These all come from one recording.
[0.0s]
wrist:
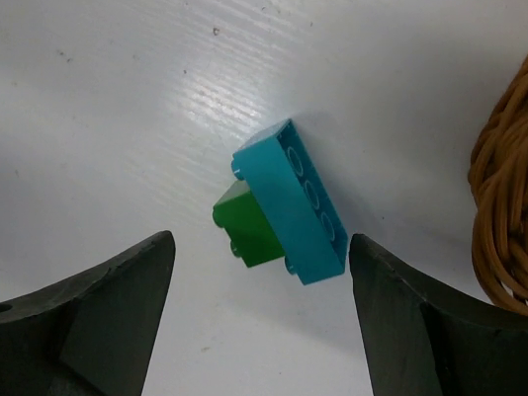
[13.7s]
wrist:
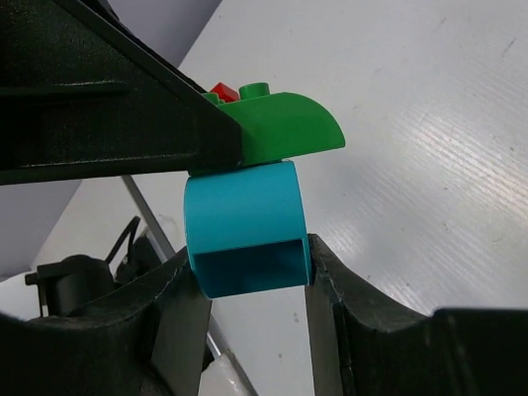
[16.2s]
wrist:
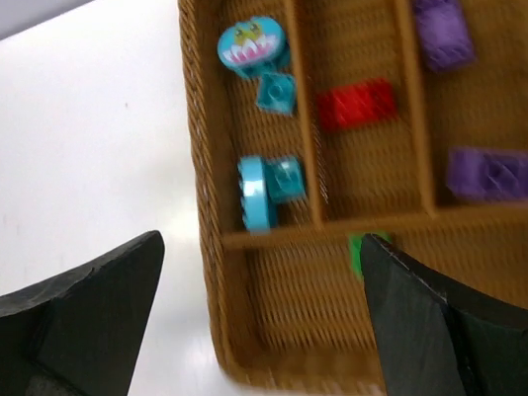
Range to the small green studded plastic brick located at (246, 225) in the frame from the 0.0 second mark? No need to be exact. About 0.16 metres.
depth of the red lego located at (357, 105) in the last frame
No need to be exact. About 0.33 metres.
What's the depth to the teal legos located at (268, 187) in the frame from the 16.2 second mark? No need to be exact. About 0.35 metres.
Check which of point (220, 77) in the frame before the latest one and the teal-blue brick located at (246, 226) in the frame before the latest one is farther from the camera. Point (220, 77) in the frame before the latest one.
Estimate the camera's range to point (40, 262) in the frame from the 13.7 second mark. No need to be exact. About 0.69 metres.
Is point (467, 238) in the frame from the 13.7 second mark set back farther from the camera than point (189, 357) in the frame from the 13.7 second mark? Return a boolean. True
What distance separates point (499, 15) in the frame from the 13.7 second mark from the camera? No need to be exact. About 0.31 metres.
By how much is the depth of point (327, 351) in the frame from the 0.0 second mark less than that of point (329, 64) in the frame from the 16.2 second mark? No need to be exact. 0.14 metres.
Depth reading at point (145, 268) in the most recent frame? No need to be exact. About 0.13 metres.
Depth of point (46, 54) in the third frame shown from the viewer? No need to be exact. About 0.50 metres.
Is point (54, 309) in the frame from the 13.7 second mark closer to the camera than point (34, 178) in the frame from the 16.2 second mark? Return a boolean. True
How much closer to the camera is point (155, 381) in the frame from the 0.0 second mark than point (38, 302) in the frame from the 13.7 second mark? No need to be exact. 0.10 metres.
